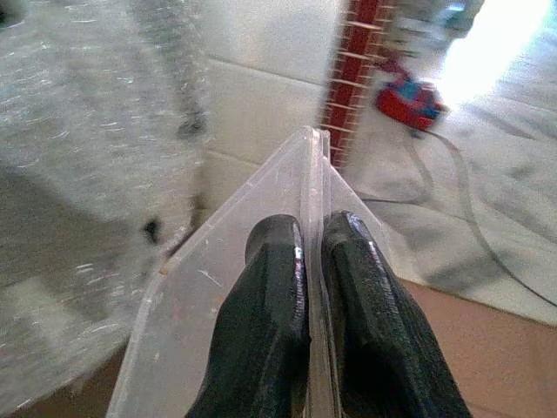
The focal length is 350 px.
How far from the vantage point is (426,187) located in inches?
45.95

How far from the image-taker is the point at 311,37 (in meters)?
0.579

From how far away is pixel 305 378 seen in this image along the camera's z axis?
0.209 ft

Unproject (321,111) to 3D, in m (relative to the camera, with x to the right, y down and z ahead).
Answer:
(0.079, -0.171, 0.657)

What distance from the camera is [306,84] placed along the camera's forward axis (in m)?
0.639

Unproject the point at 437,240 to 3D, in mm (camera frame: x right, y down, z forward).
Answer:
(455, 106, 1015)

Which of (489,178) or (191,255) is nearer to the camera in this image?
(191,255)

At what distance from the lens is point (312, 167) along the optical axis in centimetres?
11.0

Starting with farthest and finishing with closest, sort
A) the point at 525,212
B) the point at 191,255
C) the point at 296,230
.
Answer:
the point at 525,212, the point at 191,255, the point at 296,230

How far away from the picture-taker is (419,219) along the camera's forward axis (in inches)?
41.85

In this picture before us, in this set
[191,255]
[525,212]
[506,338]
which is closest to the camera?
[191,255]

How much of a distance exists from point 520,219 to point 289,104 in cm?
89.1

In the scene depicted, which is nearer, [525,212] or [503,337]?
[503,337]

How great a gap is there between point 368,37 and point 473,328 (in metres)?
0.716

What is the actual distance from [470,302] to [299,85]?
2.270 ft

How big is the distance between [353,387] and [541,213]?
1365mm

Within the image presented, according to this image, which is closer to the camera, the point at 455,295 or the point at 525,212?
the point at 455,295

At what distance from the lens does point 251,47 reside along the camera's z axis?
62.3 cm

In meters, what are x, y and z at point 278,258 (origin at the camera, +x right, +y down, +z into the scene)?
(0.000, 0.011, 0.071)

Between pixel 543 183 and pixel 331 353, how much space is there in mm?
1500

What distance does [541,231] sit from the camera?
1085 millimetres

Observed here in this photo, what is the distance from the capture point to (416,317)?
6.3cm
